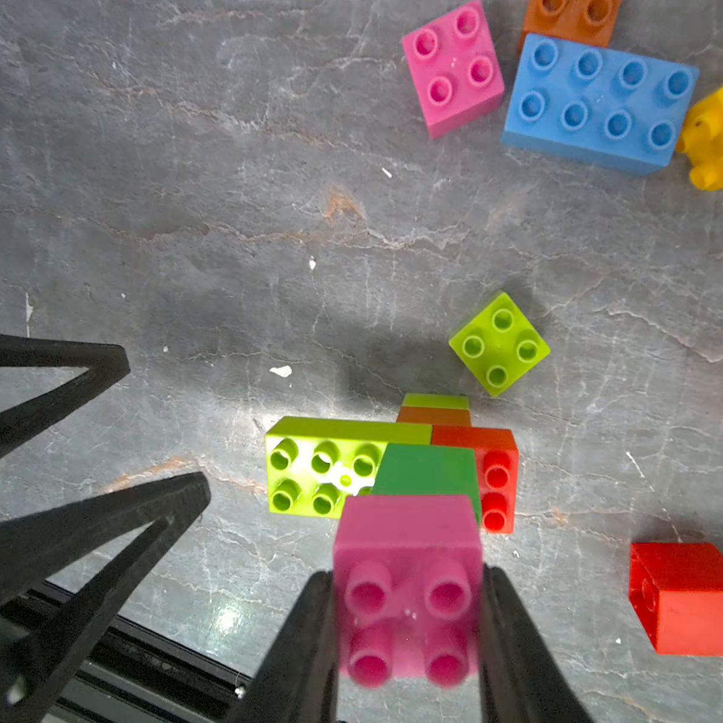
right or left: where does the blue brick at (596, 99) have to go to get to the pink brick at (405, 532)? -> left
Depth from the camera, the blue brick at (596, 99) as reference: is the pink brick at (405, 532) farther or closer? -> closer
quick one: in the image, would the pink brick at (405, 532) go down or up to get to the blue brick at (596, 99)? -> up
